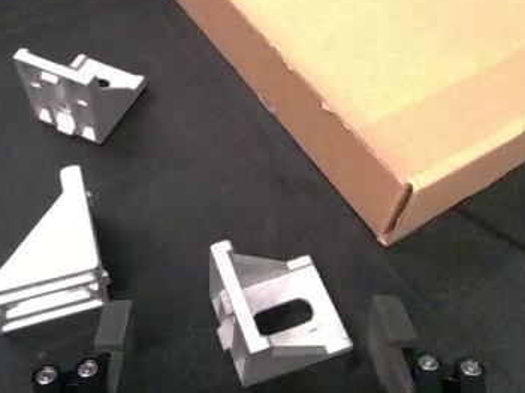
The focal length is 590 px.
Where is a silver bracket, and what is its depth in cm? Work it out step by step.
Location: (310, 345)
Endpoints: (254, 257), (296, 369)
Span in pixels = √((296 − 254)² + (369 − 257)²) = 120 px
Physical span ≈ 3.8 cm
Distance = focal length × physical span ÷ span in pixels = 590 × 3.8 ÷ 120 = 18.7 cm
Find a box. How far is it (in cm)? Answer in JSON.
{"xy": [434, 17], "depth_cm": 30.7}
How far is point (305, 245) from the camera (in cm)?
22.7
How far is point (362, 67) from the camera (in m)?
0.284
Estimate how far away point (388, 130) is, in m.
0.261
